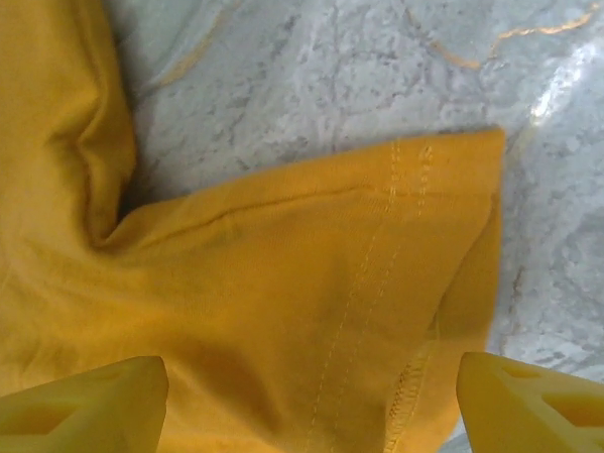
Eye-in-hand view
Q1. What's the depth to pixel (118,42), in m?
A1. 0.084 metres, roughly.

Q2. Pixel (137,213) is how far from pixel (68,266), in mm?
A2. My estimate is 24 millimetres.

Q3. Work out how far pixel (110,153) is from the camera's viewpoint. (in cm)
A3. 9.0 centimetres, roughly.

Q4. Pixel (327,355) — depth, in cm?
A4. Depth: 10.1 centimetres.

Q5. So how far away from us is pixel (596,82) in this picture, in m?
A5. Roughly 0.071 metres from the viewpoint.

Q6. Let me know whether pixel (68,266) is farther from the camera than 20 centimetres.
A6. No

